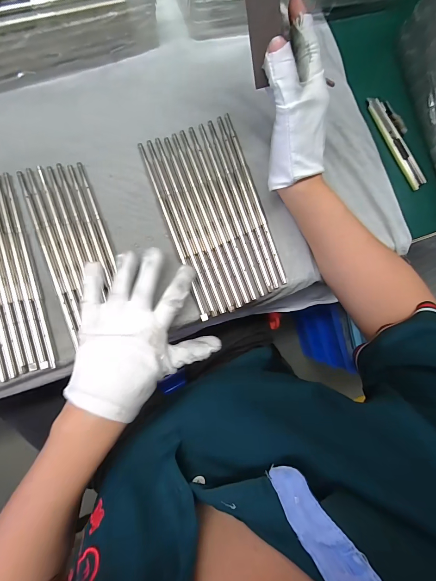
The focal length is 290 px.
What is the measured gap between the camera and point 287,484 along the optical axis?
159 millimetres

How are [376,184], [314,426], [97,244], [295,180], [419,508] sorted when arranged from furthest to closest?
[376,184]
[97,244]
[295,180]
[314,426]
[419,508]

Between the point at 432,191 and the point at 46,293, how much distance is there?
48.8 cm

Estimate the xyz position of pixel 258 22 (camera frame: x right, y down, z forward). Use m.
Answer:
(0.031, -0.205, 0.219)

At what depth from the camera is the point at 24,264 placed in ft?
0.993

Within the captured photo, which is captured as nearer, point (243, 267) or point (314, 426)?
point (314, 426)

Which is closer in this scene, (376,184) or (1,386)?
(1,386)

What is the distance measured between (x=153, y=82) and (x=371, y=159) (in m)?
0.278

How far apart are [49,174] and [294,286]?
0.997ft

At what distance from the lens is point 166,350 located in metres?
0.284

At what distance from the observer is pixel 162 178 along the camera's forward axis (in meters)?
0.328

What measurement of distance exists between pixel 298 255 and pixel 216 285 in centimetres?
10.4

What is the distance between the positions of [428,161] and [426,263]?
0.408 m

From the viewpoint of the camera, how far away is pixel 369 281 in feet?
0.992

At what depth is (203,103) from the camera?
34.0 centimetres

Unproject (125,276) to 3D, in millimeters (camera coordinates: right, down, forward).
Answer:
(-92, -14, 283)

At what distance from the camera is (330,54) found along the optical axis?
36.1cm

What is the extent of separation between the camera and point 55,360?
0.972ft

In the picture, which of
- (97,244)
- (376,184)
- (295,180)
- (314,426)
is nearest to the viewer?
(314,426)

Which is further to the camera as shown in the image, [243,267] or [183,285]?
[243,267]

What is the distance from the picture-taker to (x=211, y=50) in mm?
348

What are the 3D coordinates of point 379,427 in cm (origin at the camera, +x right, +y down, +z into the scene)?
(10.3, 8.7, 18.3)

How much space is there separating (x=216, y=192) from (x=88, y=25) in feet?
0.684
